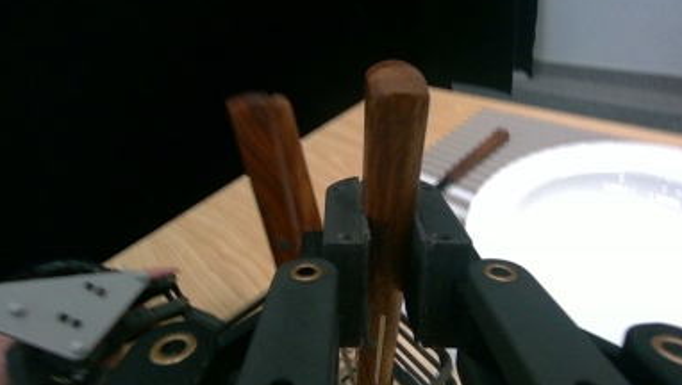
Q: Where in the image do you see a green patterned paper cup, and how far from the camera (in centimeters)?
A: not found
Q: Where in the image can you see a wooden handle?
A: column 395, row 157
Q: How much distance separates the camera from pixel column 340, row 138? Roughly is fine.
A: 57 cm
Q: Estimate the distance between the camera and pixel column 500, row 95. Roughly is fine.
A: 165 cm
